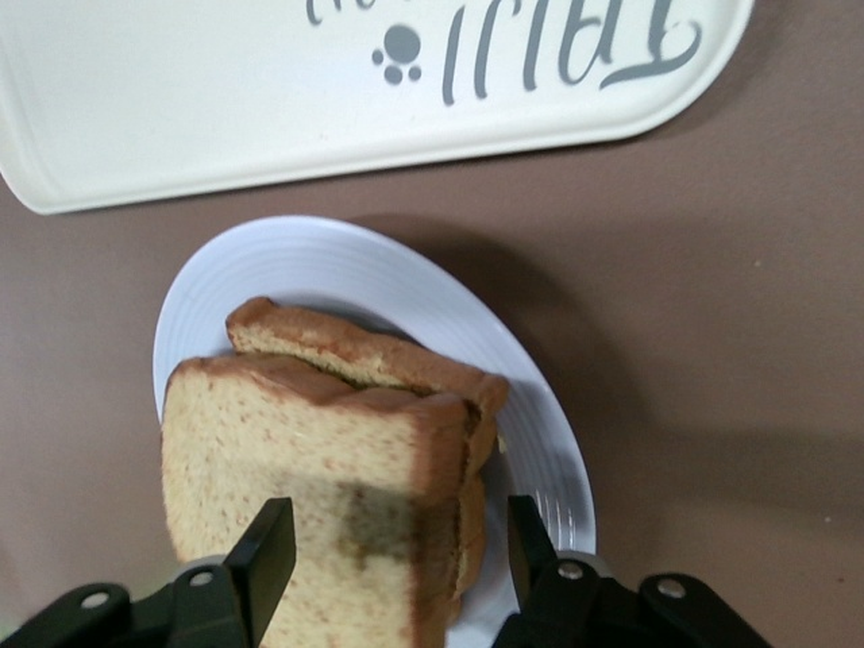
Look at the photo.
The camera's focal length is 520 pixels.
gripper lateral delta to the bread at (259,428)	left by 5.0 cm
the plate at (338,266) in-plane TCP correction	left by 2.3 cm; up by 7.8 cm
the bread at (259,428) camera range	18.2 cm
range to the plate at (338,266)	18.6 cm
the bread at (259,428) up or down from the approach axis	up
